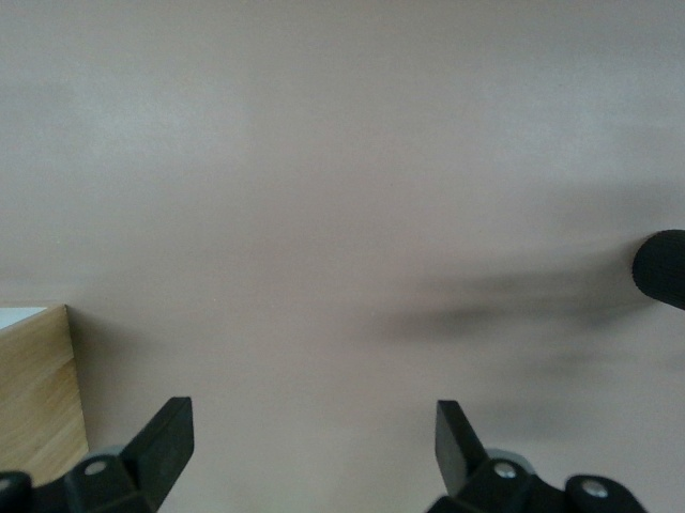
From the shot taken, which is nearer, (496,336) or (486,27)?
(486,27)

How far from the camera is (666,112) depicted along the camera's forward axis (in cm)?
51.0

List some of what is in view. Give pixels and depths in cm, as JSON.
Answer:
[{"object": "black cylinder", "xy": [664, 268], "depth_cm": 49.8}]

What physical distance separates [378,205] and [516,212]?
0.178 metres

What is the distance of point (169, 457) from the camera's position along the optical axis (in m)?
0.130

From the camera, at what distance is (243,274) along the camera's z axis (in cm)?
53.6

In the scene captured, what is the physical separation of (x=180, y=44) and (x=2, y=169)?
0.267m

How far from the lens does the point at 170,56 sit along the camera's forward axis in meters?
0.482

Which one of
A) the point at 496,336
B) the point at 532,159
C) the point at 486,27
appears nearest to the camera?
the point at 486,27

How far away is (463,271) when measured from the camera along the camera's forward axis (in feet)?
1.785

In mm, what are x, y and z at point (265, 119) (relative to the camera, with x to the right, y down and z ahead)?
(-96, -168, 498)

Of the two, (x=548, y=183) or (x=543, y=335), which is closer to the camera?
(x=548, y=183)

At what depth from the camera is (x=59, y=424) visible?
0.517 m

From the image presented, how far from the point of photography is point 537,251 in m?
0.541

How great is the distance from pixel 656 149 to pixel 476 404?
0.408 metres

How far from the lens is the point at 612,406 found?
23.21 inches

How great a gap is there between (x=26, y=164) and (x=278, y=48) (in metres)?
0.338

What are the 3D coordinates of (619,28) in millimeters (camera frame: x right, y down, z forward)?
(326, -274, 489)
